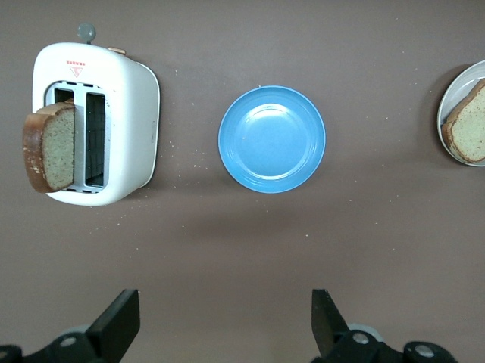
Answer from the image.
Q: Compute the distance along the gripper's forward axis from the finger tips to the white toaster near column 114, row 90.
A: Roughly 23.8 cm.
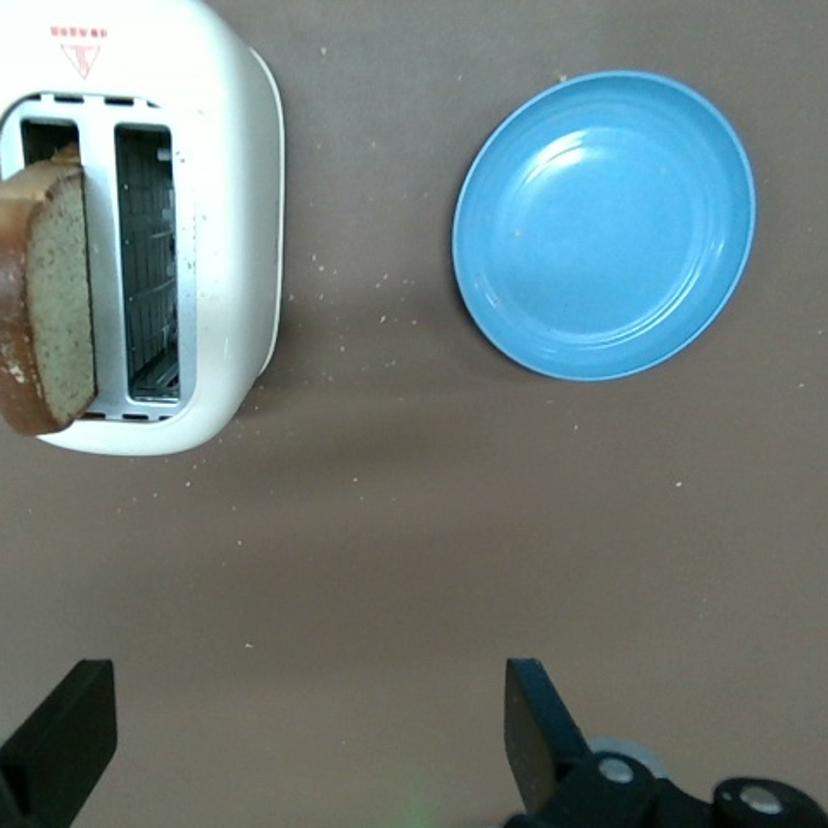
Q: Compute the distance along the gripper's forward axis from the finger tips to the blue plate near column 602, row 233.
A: Roughly 31.0 cm.
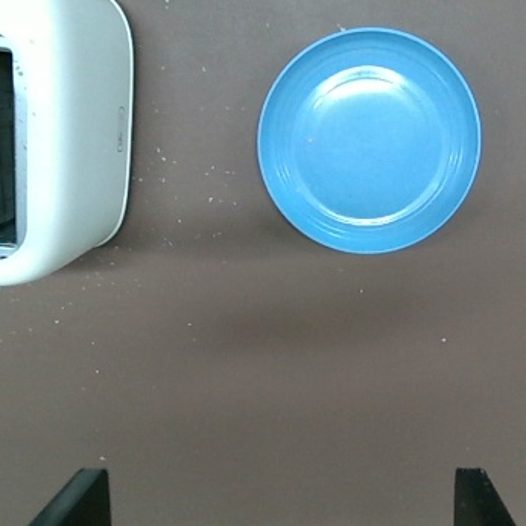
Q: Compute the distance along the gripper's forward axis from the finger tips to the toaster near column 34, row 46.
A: Roughly 21.9 cm.
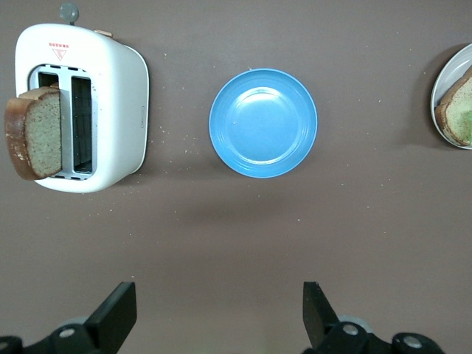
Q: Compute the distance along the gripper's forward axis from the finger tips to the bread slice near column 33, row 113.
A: Roughly 16.9 cm.
